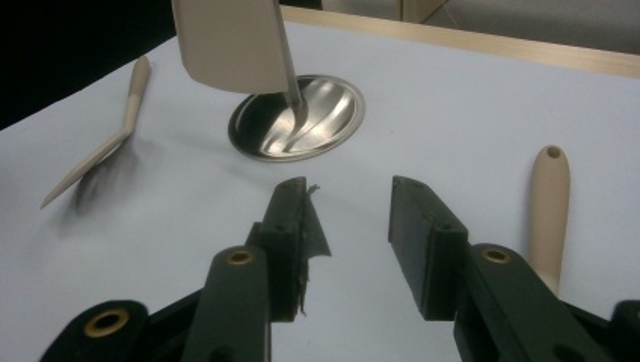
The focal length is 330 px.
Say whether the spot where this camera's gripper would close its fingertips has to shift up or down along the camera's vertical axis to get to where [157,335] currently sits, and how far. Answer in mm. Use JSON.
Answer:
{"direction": "down", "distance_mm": 20}

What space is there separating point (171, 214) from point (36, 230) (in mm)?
131

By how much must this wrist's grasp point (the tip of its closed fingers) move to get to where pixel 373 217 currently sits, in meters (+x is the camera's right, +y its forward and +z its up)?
(0.033, 0.135, -0.019)

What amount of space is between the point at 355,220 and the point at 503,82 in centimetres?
22.1

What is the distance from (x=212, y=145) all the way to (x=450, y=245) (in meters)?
0.30

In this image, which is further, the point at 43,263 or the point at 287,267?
the point at 43,263

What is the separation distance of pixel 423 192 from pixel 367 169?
0.19 metres

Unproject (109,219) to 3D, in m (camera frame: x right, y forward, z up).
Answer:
(-0.187, 0.291, -0.033)

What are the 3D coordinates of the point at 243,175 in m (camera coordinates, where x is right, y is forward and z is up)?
(-0.068, 0.300, 0.006)

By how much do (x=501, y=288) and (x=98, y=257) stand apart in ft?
0.98

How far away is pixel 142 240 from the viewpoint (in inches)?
10.60

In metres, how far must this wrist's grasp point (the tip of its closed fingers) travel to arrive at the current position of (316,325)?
0.12

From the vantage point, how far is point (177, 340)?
0.06m

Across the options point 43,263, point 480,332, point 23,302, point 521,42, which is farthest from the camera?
point 521,42

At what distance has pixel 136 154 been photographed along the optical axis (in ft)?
1.14

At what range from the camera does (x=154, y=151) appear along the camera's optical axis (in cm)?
34.5

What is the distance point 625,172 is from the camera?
23.8 cm

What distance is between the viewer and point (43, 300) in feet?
0.81

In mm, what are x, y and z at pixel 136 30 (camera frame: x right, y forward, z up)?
(-367, 656, 306)

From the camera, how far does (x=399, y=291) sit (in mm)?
208

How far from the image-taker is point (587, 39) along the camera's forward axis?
1.45 metres

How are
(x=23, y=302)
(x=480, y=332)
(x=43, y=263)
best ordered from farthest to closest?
(x=43, y=263)
(x=23, y=302)
(x=480, y=332)

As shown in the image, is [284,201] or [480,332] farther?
[284,201]

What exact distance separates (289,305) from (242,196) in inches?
8.47

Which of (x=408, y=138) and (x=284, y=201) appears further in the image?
(x=408, y=138)

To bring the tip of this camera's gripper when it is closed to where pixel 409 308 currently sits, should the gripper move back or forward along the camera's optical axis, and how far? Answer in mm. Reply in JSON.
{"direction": "forward", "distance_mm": 88}

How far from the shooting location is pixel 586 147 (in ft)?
0.85
